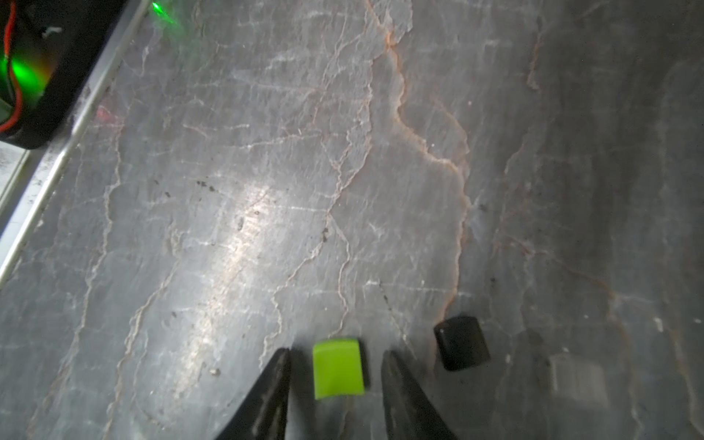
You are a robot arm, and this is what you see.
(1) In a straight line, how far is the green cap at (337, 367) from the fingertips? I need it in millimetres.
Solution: 5 mm
